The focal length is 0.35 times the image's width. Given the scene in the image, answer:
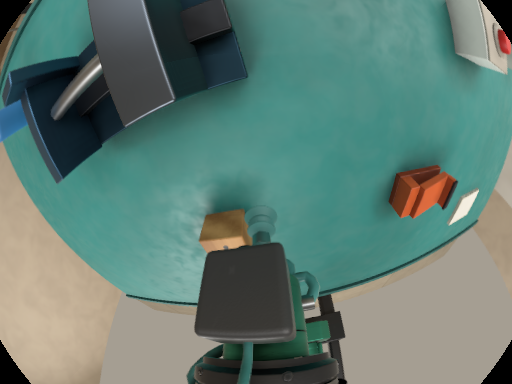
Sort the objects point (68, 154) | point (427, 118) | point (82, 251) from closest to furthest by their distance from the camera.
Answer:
1. point (68, 154)
2. point (427, 118)
3. point (82, 251)

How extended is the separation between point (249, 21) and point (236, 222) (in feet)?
0.715

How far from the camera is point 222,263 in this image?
0.062 meters

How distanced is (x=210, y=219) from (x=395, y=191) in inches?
10.67

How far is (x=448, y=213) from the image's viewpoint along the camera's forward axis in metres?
0.269

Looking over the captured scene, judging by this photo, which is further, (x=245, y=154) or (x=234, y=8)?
(x=245, y=154)

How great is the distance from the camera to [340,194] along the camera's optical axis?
22.3 cm

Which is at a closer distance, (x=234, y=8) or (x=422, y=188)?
(x=234, y=8)

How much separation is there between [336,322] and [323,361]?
1028mm

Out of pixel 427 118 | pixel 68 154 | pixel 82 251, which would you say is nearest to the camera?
pixel 68 154

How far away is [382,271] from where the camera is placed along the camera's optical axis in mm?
404

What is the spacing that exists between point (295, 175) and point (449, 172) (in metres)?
0.330

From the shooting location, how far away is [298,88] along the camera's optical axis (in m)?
0.146

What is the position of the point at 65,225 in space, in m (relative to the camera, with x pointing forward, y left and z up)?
(0.278, 0.520, -0.092)

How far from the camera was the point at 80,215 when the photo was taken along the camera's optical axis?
0.821 ft

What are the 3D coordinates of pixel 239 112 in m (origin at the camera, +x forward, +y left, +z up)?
(0.160, 0.016, 0.077)

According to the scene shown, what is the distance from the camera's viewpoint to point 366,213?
247mm

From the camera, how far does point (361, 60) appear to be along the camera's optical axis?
4.78 inches

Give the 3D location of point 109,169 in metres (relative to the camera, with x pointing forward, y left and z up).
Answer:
(0.191, 0.207, 0.032)

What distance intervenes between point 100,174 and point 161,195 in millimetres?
112

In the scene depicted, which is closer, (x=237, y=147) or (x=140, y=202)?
(x=237, y=147)

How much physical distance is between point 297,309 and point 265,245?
0.119 ft

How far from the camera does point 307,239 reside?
0.278 metres
